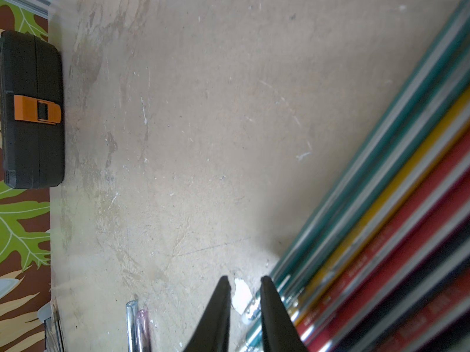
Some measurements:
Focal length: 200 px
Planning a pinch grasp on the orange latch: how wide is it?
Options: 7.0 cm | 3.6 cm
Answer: 3.6 cm
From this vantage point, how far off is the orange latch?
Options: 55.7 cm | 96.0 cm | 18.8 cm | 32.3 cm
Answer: 32.3 cm
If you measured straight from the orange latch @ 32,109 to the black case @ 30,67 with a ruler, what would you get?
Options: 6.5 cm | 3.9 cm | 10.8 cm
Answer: 6.5 cm
